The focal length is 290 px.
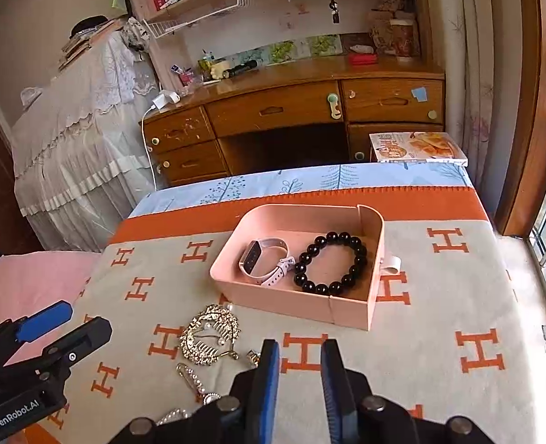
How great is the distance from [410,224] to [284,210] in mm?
164

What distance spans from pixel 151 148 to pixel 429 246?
1.194m

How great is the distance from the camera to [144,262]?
442mm

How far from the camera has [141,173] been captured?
49.87 inches

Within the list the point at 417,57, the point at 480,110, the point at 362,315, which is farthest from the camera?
the point at 417,57

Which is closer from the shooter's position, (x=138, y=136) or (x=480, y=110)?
(x=480, y=110)

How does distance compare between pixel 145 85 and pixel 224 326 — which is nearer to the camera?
pixel 224 326

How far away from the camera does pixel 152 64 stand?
120.0 cm

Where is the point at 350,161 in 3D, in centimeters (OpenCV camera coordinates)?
(27.4, -22.6, 100.8)

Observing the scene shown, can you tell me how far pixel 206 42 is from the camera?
4.247 feet

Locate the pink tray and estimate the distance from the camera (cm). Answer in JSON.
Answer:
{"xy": [298, 302], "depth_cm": 26.6}

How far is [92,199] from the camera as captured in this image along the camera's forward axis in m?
1.364

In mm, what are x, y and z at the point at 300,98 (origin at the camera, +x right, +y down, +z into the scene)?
(84, -419, 908)

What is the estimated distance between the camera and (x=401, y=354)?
0.224 m

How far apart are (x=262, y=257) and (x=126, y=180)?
3.656 feet

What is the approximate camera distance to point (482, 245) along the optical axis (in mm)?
285

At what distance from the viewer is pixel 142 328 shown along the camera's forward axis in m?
0.336

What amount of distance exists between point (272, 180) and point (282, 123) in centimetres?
55.0
